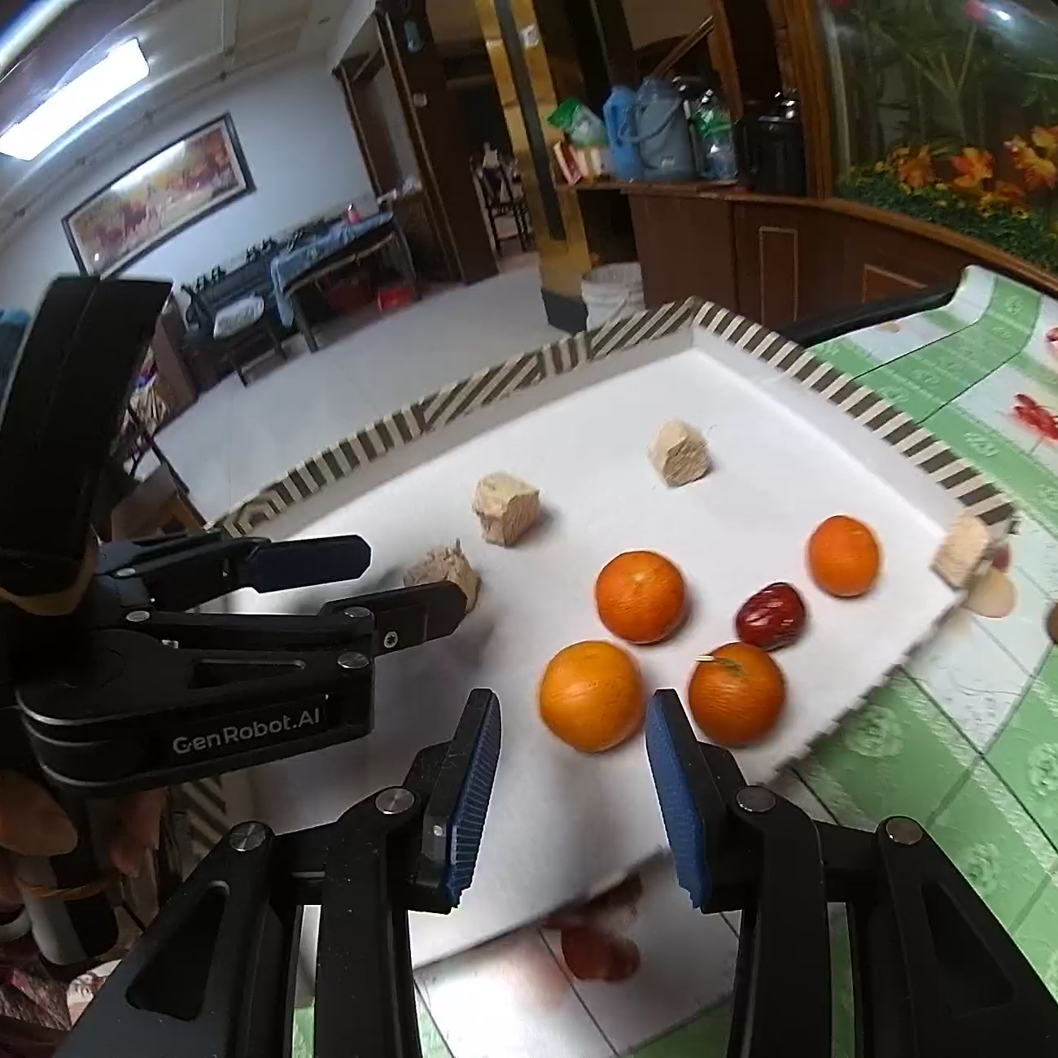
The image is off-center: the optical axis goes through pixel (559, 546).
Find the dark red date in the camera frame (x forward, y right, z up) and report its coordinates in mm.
(159, 69, -13)

